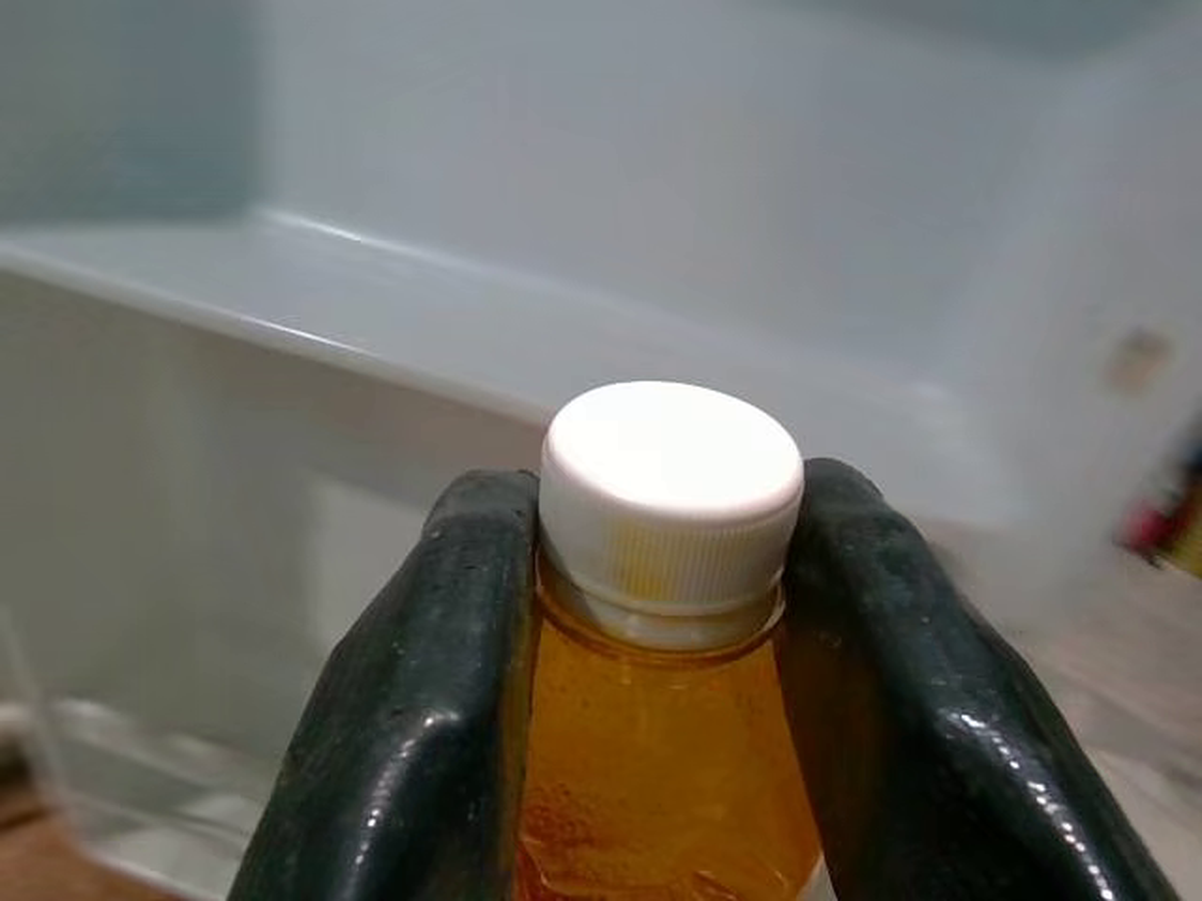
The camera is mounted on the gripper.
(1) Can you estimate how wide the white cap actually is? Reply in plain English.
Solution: About 2.6 centimeters across.
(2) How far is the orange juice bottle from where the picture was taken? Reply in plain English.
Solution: Roughly 8.8 centimeters.
